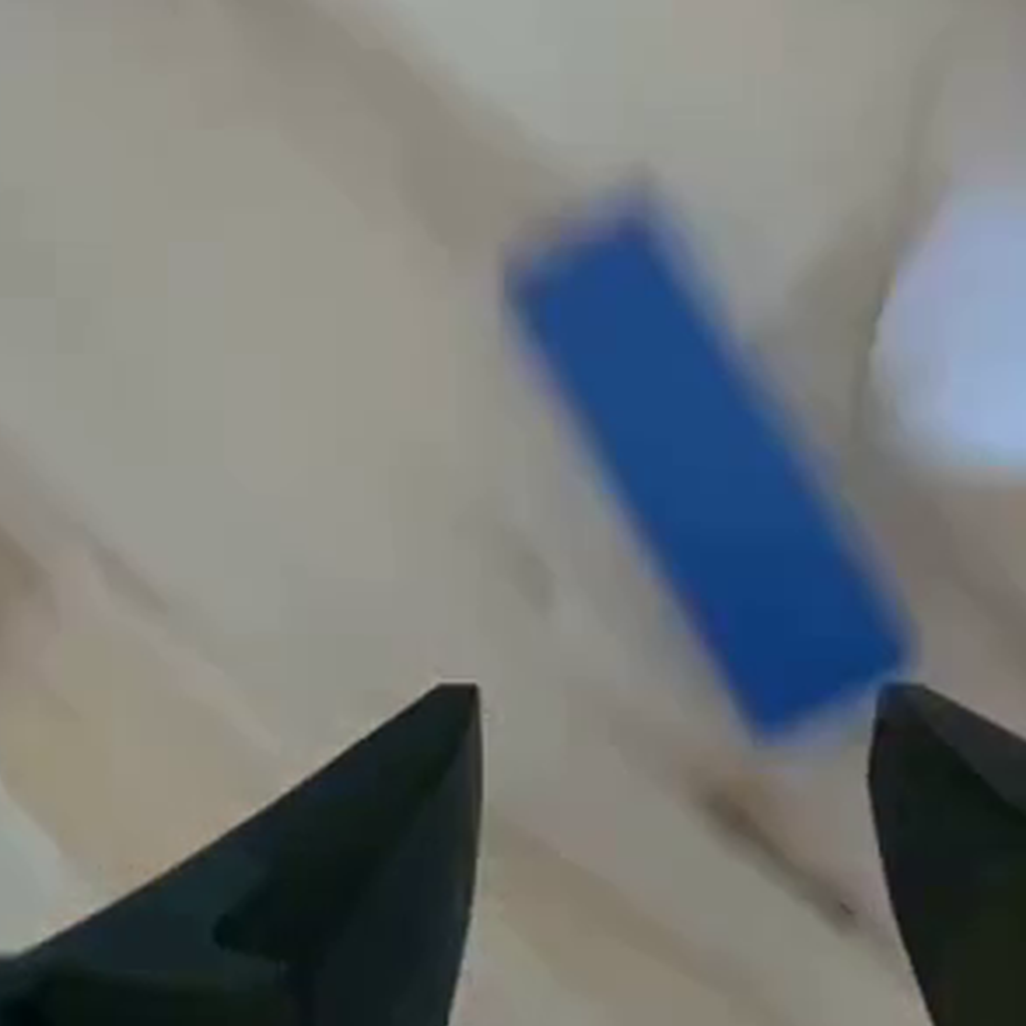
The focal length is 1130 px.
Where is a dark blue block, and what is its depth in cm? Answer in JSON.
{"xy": [702, 562], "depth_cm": 15.5}
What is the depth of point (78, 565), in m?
0.176
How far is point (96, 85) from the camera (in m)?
0.177
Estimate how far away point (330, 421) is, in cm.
17.0
